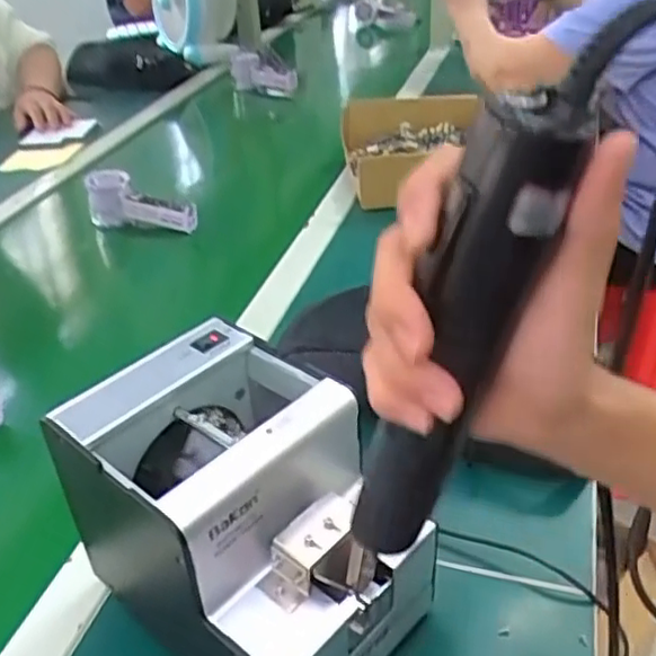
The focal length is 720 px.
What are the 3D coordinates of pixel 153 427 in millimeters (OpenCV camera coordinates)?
(-99, 57, 410)

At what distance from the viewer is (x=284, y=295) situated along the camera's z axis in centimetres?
102.8

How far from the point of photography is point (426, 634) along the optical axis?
43.4cm

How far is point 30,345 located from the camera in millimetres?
1765

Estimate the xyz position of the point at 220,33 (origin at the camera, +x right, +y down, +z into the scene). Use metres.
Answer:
(-0.258, -0.706, 1.734)

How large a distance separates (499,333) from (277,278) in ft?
2.53

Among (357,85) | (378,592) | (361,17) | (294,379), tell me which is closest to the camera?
(378,592)

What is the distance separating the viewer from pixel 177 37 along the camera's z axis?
1.77 meters

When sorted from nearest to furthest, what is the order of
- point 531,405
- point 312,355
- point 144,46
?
1. point 531,405
2. point 312,355
3. point 144,46

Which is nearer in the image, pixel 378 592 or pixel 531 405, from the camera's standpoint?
pixel 531 405

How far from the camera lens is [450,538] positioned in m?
0.48

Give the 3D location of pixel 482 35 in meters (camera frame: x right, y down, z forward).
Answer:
(0.253, -0.478, 1.180)

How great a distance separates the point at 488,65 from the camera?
1286 millimetres

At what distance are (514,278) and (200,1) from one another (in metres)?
1.62

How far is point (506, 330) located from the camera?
258mm

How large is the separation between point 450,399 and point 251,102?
1.47 meters

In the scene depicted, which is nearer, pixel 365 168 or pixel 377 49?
pixel 365 168

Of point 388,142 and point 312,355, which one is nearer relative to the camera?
point 312,355

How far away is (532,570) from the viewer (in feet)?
1.52

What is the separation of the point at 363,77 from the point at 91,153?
0.92 m

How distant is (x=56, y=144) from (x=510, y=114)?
48.30 inches

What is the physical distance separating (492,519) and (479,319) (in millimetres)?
312

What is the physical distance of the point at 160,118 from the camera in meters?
1.83
